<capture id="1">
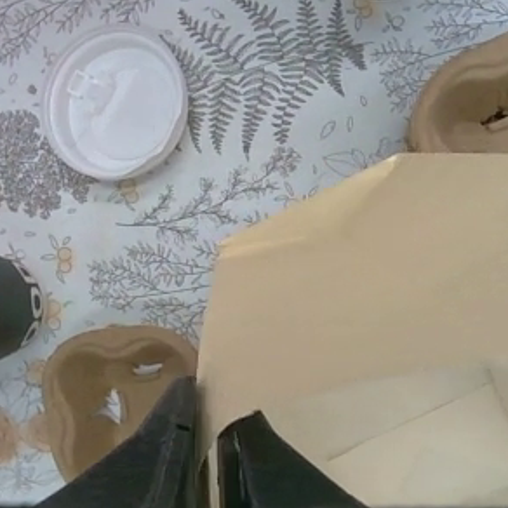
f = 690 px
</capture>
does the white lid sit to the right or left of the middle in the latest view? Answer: Left
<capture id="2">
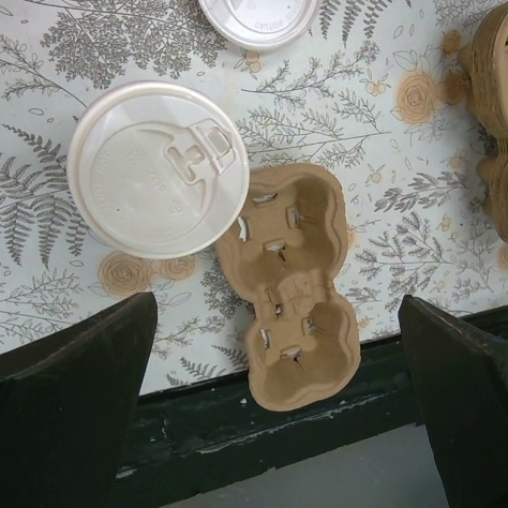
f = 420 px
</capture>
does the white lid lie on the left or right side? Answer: Left
